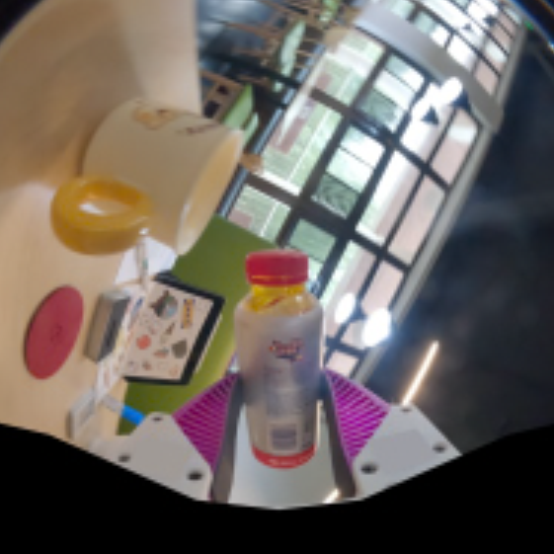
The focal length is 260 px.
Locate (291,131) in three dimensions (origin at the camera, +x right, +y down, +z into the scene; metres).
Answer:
(0.168, -1.683, 2.667)

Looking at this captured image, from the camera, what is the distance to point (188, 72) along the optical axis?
187 mm

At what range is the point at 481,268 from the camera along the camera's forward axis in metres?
2.177

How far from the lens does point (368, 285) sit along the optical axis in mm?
3075

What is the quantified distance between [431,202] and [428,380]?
2235mm

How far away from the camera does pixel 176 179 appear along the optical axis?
0.131m

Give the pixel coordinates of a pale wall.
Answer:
(66,63)

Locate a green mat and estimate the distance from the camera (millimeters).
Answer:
[220,265], 1101 millimeters

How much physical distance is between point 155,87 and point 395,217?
3239 millimetres

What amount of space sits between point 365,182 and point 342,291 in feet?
4.471

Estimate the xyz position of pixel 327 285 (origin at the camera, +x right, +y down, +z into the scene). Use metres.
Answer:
(0.599, 0.106, 3.045)

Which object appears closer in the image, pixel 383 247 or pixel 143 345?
pixel 143 345

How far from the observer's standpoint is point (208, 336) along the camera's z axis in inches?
22.59

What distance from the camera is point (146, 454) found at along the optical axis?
0.064 meters

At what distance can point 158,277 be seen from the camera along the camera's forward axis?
455mm

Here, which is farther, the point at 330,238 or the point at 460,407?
the point at 330,238

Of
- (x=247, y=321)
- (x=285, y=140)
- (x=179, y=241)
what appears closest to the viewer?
(x=247, y=321)

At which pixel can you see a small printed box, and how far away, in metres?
[161,324], 0.485 metres

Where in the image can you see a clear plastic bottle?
(279, 359)

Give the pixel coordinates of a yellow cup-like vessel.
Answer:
(102,211)

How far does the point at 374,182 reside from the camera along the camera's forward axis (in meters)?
2.826

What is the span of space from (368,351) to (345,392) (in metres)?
3.413
